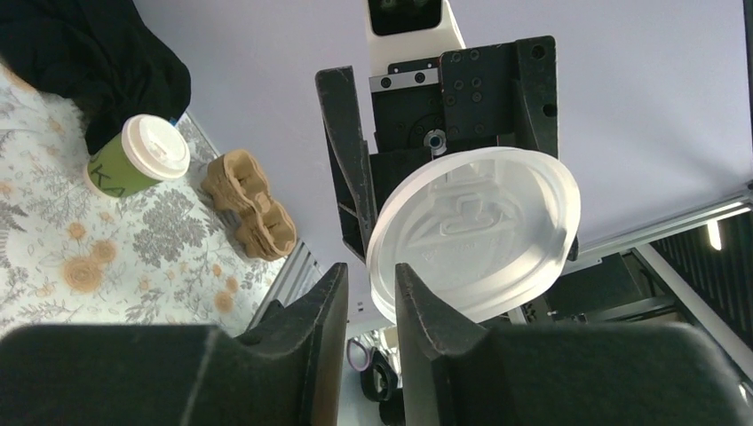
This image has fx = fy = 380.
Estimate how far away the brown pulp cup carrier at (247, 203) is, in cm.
67.5
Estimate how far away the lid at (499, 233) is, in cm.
15.8
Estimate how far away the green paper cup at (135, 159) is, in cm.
47.1
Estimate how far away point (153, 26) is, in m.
0.741
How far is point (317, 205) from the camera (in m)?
0.901
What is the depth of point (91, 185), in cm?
50.4
